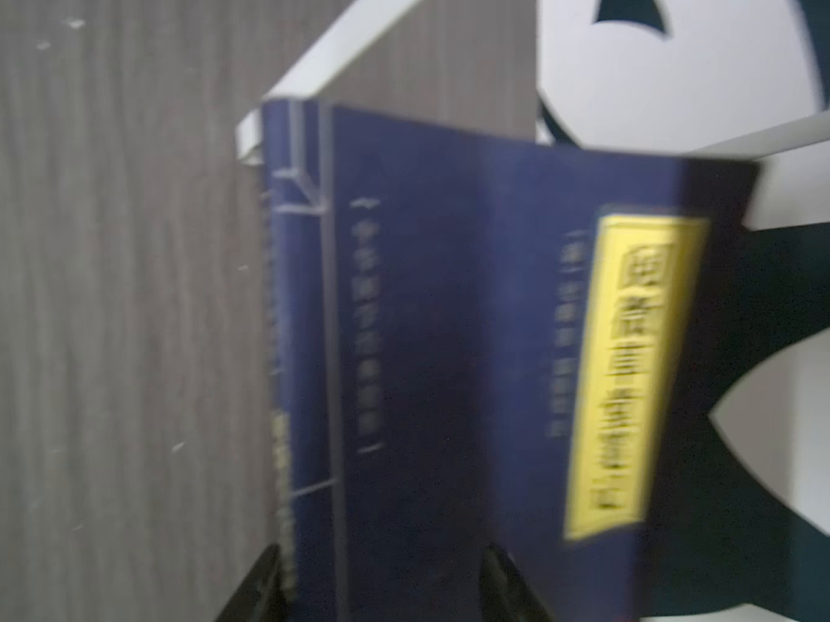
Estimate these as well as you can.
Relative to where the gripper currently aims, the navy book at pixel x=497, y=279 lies 2.5 centimetres to the right and 5.5 centimetres up.
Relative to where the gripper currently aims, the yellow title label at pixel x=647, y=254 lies 6.9 centimetres to the right and 5.6 centimetres up.
